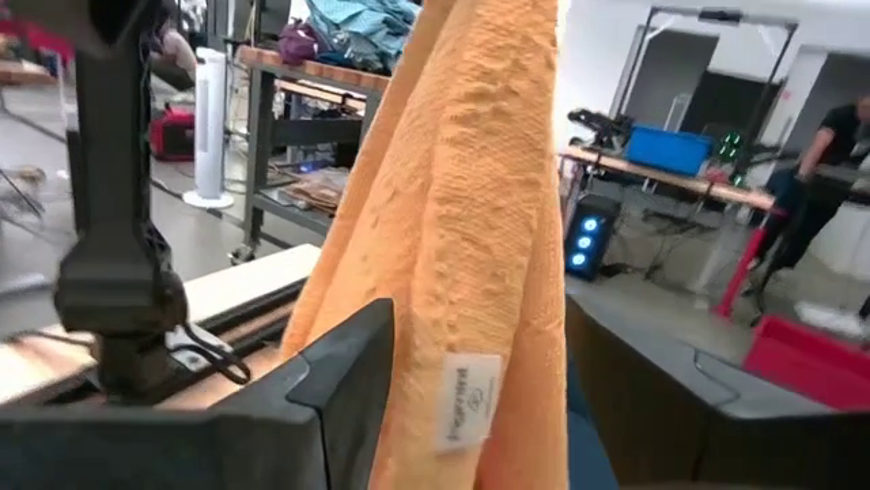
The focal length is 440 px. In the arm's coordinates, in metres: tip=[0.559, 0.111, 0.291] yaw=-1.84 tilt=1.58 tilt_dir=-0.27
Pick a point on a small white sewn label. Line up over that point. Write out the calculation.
Small white sewn label: at (468, 403)
Where the gripper would land: (467, 363)
Error right in the image ~ 0.002 m
Error up in the image ~ -0.001 m
Image right, in the arm's axes = (cos(yaw), sin(yaw)) = (cos(-1.84), sin(-1.84)) = (-0.266, -0.964)
Image up, in the arm's axes = (-sin(yaw), cos(yaw)) = (0.964, -0.266)
Move = error right * image right + error up * image up = 0.002 * (-0.266, -0.964) + (-0.001) * (0.964, -0.266) = (-0.001, -0.002) m
New position = tip + move = (0.559, 0.111) + (-0.001, -0.002) = (0.558, 0.109) m
Length of the move = sqrt((-0.001)**2 + (-0.002)**2) = 0.002 m
Lined up before moving (within 0.02 m)? 0.002 < 0.02, so yes
